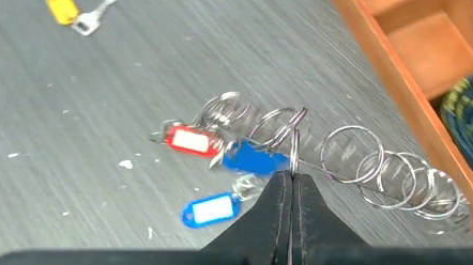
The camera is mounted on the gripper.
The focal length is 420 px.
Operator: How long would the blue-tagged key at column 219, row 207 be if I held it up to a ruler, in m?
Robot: 0.050 meters.
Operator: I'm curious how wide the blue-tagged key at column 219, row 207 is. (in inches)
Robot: 0.9 inches.
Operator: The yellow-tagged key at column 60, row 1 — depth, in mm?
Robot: 421 millimeters.
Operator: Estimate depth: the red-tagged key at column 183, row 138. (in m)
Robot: 0.361 meters.
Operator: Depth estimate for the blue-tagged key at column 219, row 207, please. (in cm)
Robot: 34.0 centimeters.
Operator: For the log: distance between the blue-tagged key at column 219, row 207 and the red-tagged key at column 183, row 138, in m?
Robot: 0.069 meters.
